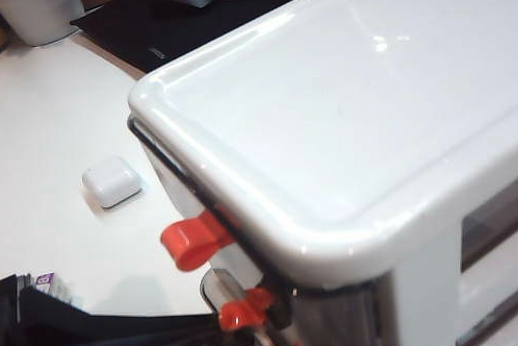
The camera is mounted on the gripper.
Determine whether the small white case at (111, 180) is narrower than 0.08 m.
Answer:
Yes
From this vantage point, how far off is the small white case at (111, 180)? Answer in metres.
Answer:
0.41
